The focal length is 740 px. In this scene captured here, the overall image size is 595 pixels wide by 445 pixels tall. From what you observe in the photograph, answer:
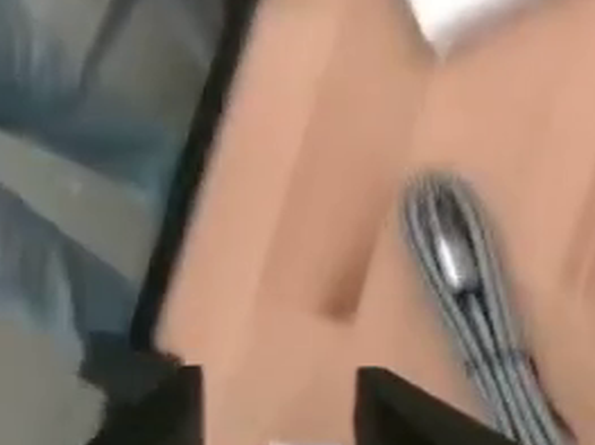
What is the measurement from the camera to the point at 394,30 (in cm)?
30.8

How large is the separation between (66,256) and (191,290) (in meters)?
0.62

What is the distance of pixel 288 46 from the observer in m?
0.33

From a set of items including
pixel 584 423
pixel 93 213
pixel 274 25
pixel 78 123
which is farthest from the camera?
pixel 93 213

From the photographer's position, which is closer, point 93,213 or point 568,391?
point 568,391

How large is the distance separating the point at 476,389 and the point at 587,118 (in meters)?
0.10

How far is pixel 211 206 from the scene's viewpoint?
331 millimetres

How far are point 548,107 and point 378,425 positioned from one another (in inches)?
7.98

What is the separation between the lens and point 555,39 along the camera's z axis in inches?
10.86

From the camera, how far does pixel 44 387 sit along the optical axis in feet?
4.45

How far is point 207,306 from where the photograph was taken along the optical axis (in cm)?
31.8

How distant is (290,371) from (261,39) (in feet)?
0.50

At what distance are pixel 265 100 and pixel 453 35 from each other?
0.277 ft

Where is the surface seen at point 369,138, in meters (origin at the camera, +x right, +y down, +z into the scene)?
(0.027, -0.033, 0.301)

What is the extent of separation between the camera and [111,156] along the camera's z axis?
1.08m

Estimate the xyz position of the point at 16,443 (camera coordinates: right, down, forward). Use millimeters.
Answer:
(-550, 433, 1354)

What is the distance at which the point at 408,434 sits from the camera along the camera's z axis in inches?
3.32

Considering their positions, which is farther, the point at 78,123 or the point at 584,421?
the point at 78,123

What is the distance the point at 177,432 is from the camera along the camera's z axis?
0.259 ft

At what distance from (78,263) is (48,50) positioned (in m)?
0.27

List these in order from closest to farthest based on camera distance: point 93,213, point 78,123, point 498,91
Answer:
point 498,91 < point 78,123 < point 93,213

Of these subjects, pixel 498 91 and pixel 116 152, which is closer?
pixel 498 91

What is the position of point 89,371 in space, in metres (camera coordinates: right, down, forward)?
(-0.098, 0.070, 0.331)
